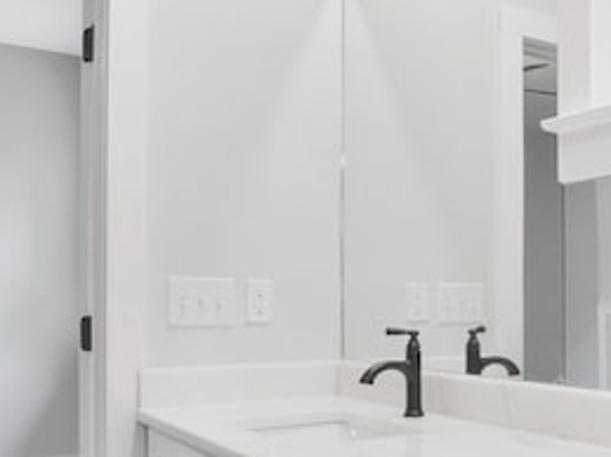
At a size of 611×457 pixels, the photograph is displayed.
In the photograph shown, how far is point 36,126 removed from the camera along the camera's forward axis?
17.6ft

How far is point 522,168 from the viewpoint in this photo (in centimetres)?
171

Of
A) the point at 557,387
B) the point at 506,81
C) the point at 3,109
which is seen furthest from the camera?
the point at 3,109

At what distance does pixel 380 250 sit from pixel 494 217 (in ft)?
1.54

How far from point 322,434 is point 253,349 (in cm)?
45

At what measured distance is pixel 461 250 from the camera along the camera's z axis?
6.26 ft

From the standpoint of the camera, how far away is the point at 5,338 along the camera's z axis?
17.0ft

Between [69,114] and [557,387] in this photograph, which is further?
[69,114]

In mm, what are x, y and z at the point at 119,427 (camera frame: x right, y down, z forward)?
(-432, 481, 2030)

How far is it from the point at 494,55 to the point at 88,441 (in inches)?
53.5

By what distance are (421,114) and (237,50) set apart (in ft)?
1.71

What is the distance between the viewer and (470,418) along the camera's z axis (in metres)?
1.73

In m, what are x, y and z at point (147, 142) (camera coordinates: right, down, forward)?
(-0.37, -0.20, 2.13)

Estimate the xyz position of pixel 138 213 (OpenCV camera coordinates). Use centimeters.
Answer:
(-39, -3, 209)

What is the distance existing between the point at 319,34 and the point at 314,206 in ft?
1.61

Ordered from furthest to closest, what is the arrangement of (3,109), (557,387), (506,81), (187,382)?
1. (3,109)
2. (187,382)
3. (506,81)
4. (557,387)

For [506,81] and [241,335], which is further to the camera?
[241,335]

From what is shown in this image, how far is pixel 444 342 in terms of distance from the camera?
190 centimetres

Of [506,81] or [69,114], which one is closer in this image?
[506,81]

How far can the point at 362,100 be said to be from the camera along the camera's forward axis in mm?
2332

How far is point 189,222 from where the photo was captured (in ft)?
7.12

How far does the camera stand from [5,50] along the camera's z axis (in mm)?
5317

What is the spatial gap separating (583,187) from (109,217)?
1130 millimetres
